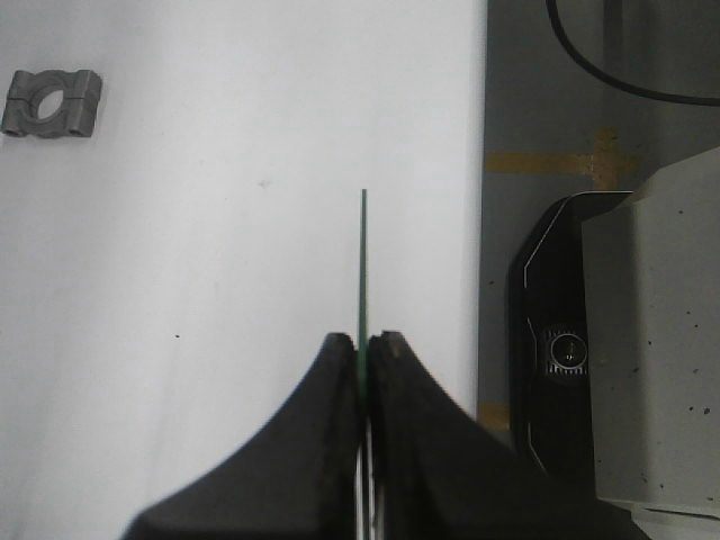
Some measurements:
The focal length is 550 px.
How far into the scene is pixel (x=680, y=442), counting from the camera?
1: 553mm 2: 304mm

1

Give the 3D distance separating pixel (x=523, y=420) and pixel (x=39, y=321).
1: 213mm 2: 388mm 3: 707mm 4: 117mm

3

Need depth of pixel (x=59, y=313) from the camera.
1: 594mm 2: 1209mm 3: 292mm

3

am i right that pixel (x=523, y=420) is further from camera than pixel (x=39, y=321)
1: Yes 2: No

1

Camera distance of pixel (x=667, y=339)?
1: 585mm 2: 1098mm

1

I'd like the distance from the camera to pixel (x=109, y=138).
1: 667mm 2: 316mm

2

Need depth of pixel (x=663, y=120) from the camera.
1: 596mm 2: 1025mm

2

